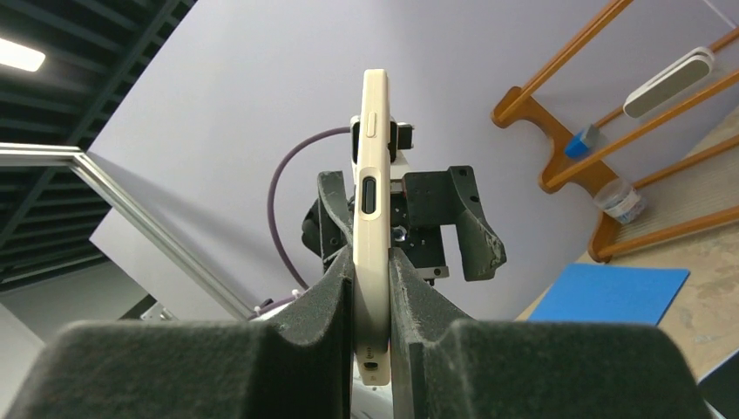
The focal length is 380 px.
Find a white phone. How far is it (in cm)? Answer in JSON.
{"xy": [373, 156], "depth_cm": 15.4}
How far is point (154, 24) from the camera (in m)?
2.369
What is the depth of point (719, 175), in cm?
53.2
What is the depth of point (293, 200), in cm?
78.0
